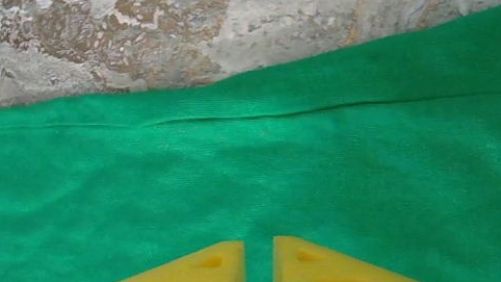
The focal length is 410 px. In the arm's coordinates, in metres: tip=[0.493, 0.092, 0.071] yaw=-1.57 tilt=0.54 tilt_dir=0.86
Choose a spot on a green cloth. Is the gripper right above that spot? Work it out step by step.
Green cloth: pixel (421, 153)
Spot straight below the gripper: (319, 193)
Offset right in the picture ~ 0.032 m
Offset up in the picture ~ 0.016 m
Picture right, in the arm's axes = (cos(yaw), sin(yaw)) = (cos(-1.57), sin(-1.57)) = (0.001, -1.000)
Picture up, in the arm's axes = (-sin(yaw), cos(yaw)) = (1.000, 0.001)
Move = offset right * picture right + offset up * picture up = 0.032 * (0.001, -1.000) + 0.016 * (1.000, 0.001) = (0.016, -0.032) m
Goal = tip + move = (0.493, 0.092) + (0.016, -0.032) = (0.509, 0.060) m
Length of the move = sqrt(0.016**2 + (-0.032)**2) = 0.036 m
Lined up (within 0.02 m)? 0.036 >= 0.02, so no
